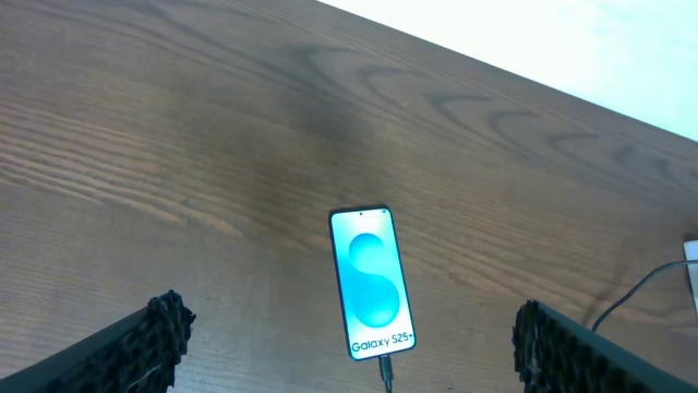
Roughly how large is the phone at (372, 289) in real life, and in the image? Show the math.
True size ≈ 15.8 cm
Edges: (360, 208), (383, 353)
Size in pixels = sqrt((383 - 360)^2 + (353 - 208)^2) = 147 px
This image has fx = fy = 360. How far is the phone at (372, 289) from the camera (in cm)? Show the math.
Distance = focal length * true size / size in pixels = 360 * 15.8 / 147 = 38.7 cm
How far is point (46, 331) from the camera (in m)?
0.304
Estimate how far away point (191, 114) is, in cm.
39.9
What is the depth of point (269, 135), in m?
0.417
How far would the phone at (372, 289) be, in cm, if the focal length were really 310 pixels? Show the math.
Distance = focal length * true size / size in pixels = 310 * 15.8 / 147 = 33.3 cm
